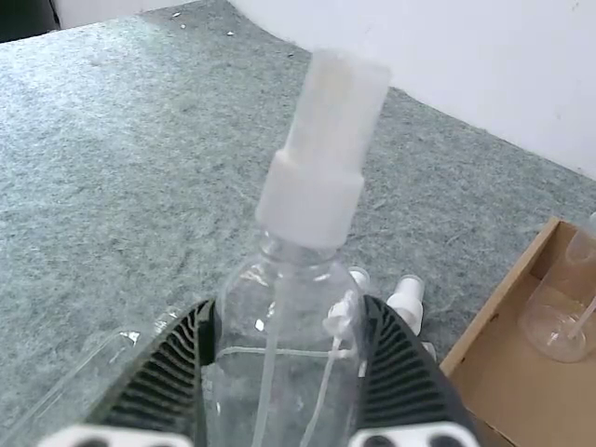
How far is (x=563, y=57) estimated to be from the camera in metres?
0.414

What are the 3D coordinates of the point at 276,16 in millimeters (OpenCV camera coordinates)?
(-43, -306, 620)

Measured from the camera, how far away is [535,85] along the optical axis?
443mm

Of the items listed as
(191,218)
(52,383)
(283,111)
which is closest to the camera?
(52,383)

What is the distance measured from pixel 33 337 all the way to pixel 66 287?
0.037m

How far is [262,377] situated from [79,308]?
205 millimetres

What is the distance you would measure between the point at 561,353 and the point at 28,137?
47.4cm

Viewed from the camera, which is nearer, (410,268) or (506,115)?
(410,268)

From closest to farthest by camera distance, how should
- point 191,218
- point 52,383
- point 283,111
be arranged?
point 52,383
point 191,218
point 283,111

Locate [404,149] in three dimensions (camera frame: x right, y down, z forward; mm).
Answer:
(106, -80, 451)

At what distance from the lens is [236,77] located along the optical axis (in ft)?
1.630

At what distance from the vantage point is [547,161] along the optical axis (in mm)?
446

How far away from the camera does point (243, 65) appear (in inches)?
20.54

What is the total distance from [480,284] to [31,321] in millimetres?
320

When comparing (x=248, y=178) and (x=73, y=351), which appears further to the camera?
(x=248, y=178)

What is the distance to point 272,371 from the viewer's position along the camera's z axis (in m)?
0.119

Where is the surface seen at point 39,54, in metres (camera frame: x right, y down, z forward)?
(-0.323, -0.206, 0.508)

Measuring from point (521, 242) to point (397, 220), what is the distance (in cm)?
10.9

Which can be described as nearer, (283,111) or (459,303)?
(459,303)

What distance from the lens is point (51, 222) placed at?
32.1cm

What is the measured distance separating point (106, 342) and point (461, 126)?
41.8 centimetres

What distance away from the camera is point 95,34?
1.824 ft

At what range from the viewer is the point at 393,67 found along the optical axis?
545 mm
